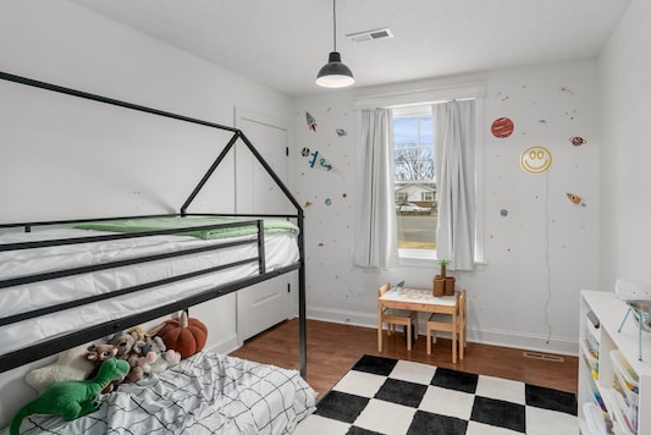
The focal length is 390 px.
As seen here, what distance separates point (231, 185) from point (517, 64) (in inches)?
104

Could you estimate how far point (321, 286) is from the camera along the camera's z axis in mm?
4246

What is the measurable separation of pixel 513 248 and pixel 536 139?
3.13 ft

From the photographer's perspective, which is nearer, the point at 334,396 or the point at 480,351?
the point at 334,396

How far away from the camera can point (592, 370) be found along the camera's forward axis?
1781 mm

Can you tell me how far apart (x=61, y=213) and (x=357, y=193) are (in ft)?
8.20

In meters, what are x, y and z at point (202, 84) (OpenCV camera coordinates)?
(-0.97, -1.05, 3.09)

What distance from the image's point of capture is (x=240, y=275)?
2150 mm

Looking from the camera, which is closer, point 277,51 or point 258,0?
point 258,0

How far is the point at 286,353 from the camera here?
3.37 metres

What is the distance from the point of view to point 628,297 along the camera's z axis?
1.75m

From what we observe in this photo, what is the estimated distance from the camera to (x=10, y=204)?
6.54 ft

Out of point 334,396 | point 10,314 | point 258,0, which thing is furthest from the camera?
point 334,396

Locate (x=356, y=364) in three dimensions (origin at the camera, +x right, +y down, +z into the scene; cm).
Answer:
(25, 115, 310)

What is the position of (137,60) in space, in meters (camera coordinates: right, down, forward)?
(-1.23, -1.03, 2.58)

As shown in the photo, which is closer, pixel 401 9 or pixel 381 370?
pixel 401 9

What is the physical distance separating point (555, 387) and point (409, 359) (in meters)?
1.04

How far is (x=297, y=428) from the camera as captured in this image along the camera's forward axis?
2297mm

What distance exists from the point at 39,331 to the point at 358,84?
323 cm

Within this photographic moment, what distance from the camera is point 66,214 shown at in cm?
223

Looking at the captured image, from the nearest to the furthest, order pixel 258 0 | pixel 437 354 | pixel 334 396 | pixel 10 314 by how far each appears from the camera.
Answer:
pixel 10 314
pixel 258 0
pixel 334 396
pixel 437 354

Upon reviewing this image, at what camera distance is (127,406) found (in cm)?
206

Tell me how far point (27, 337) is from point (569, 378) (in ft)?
10.4
